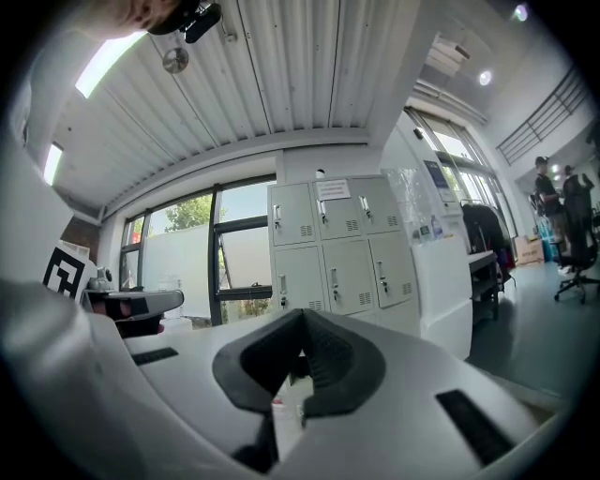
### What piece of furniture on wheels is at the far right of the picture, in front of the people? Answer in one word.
Chair

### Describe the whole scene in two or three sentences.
A wide-angle view shows a bright indoor workspace with a ribbed white ceiling, large windows and a bank of pale grey metal cabinets with small doors. Dark gripper jaws on a light grey body fill the foreground. On the right, two people in dark clothes stand near an office chair.

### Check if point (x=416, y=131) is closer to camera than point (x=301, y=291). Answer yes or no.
no

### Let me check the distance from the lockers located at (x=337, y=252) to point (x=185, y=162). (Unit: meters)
approx. 2.26 m

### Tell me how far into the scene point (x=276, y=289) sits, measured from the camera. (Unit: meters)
approx. 0.78 m

